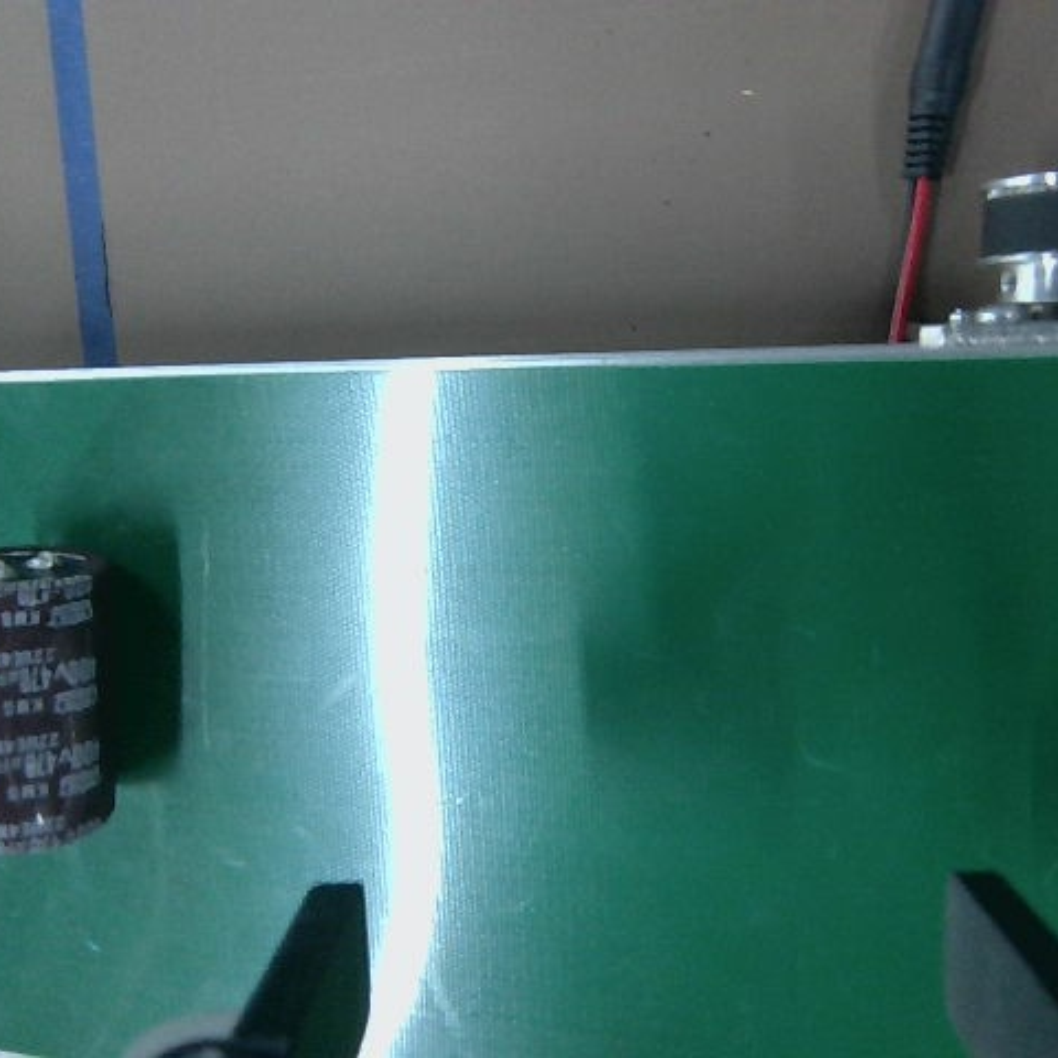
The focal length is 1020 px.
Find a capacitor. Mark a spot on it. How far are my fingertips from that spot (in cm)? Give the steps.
Where the fingertips would meet: pixel (650, 905), depth ≈ 16.0 cm
Capacitor: pixel (12, 611), depth ≈ 18.1 cm
Forward = object depth - fingertip depth = 18.1 - 16.0 = 2.1 cm
Right of the fingertips ≈ -11.2 cm
Down from the fingertips ≈ -4.4 cm
Distance = √(forward² + right² + down²) = √(2.1² + (-11.2)² + (-4.4)²) = 12.2 cm
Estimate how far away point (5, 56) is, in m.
0.259
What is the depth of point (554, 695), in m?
0.182
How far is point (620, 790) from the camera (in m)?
0.183
